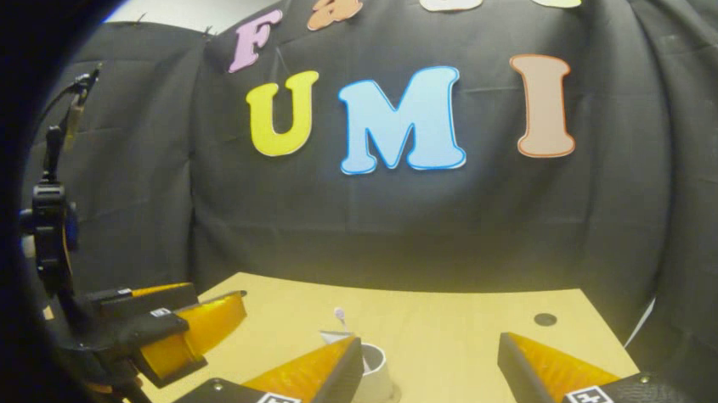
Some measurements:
Input: What's the camera depth reading for the spot at pixel (x=415, y=366)? Spell it out.
Output: forty-one centimetres
Input: What depth would a depth sensor at the camera report for the spot at pixel (x=498, y=155)? Spell it out.
Output: fifty-eight centimetres
Input: Distance to the spot at pixel (x=299, y=103) exceeds distance to the spot at pixel (x=481, y=166) by how much? Spell it out.
Output: twenty-four centimetres
Input: Give the depth of the spot at pixel (x=421, y=267) relative to the camera. Spell it out.
Output: seventy-two centimetres
Input: Work out whether the spot at pixel (x=401, y=260) or the spot at pixel (x=488, y=231) is the more distant one.
Output: the spot at pixel (x=401, y=260)
Input: Determine the distance from the spot at pixel (x=299, y=103) to the spot at pixel (x=488, y=231). Spell it out.
Output: seventy-three centimetres
